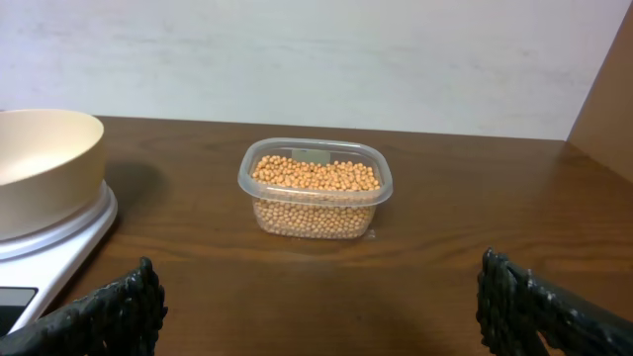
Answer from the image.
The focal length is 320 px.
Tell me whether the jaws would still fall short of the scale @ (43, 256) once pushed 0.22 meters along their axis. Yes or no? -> No.
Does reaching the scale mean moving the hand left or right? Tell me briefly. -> Easy: left.
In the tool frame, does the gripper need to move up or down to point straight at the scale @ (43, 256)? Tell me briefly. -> You'd move down.
